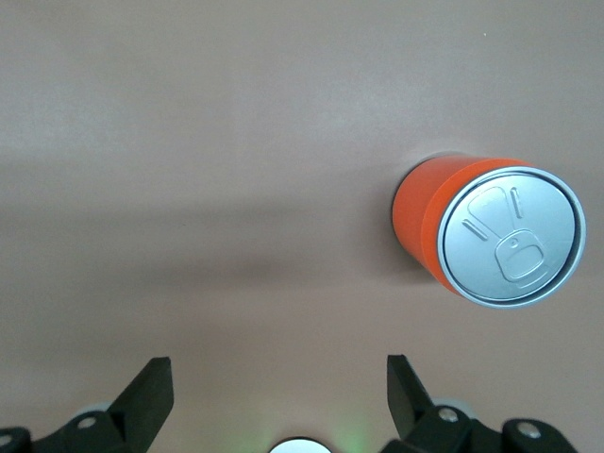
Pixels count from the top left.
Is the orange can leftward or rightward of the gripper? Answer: Right.
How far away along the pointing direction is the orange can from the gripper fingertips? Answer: Approximately 246 millimeters.
